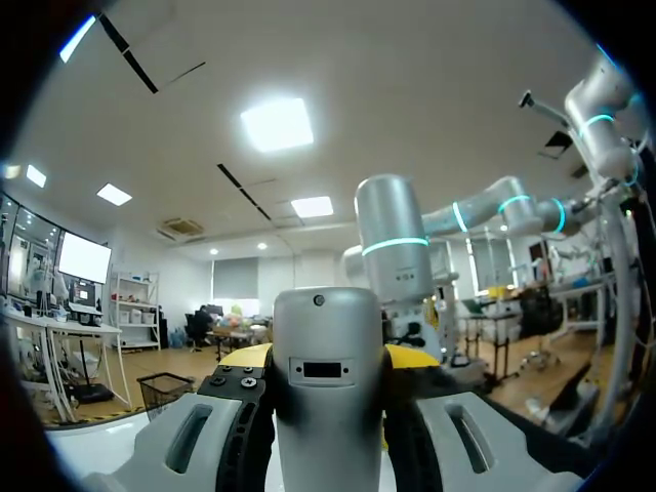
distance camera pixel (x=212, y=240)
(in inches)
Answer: about 169.0 inches
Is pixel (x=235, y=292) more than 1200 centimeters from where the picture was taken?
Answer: nope
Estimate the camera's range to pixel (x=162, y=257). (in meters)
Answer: about 4.020 meters
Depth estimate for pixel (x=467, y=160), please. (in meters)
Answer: about 2.325 meters
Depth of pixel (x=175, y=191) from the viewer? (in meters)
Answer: about 2.488 meters
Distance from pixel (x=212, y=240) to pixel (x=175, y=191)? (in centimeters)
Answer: about 194.1 centimeters
